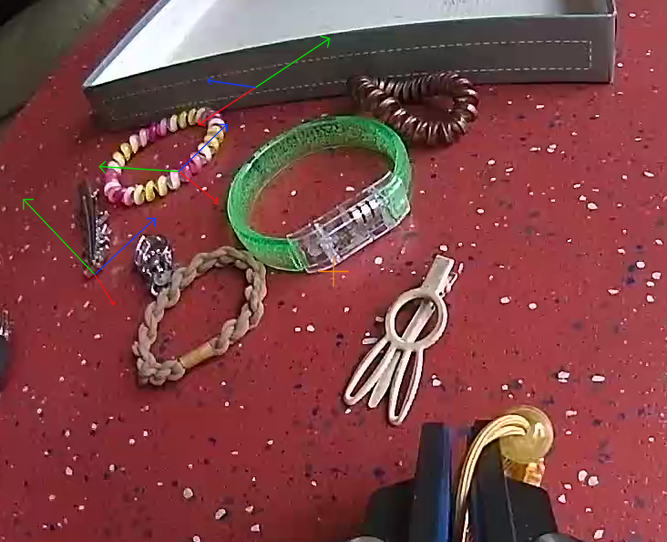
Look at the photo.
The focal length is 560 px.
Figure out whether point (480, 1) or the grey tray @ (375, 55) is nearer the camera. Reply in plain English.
When the grey tray @ (375, 55) and point (480, 1) are compared by distance to the camera, the closer is the grey tray @ (375, 55).

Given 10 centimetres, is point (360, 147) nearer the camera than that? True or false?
False.

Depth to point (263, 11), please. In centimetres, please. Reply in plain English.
The depth at point (263, 11) is 36.8 centimetres.

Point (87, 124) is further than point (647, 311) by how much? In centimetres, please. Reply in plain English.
Depth-wise, point (87, 124) exceeds point (647, 311) by 20.2 centimetres.

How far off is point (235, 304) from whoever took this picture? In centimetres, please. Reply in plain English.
The camera is separated from point (235, 304) by 20.9 centimetres.

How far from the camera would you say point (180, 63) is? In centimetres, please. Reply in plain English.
The estimated depth of point (180, 63) from the camera is 27.4 centimetres.

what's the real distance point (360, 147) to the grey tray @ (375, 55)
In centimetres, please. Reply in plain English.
The distance of point (360, 147) from the grey tray @ (375, 55) is about 4.7 centimetres.

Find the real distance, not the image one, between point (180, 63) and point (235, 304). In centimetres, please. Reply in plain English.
The straight-line distance between point (180, 63) and point (235, 304) is 14.4 centimetres.

